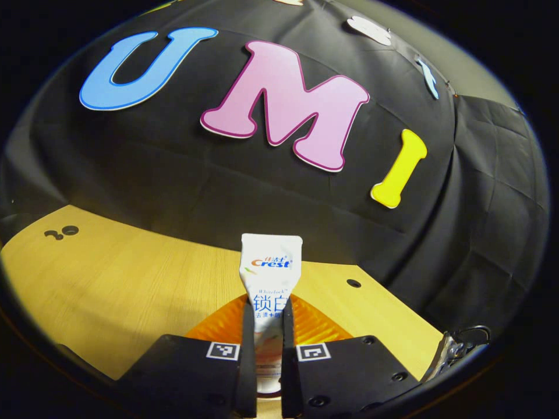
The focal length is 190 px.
1. closer to camera: the toothpaste seen at [269, 273] or the black booth wall seen at [179, 169]?
the toothpaste
2. closer to camera: the wooden desktop seen at [132, 291] or point [290, 80]?
the wooden desktop seen at [132, 291]
3. closer to camera: point [146, 320] or point [154, 306]?
point [146, 320]
4. closer to camera: point [233, 280] or point [325, 254]?
point [233, 280]
5. closer to camera: point [391, 117] or point [287, 121]?
point [287, 121]
6. Could you work out the distance between the black booth wall seen at [179, 169] and the toothpaste seen at [269, 273]?
about 341 mm
7. Now find how far the wooden desktop seen at [132, 291] is from point [325, 254].
about 532 mm
8. Measure how far point [154, 306] and point [391, 117] are from each other.
about 759 mm
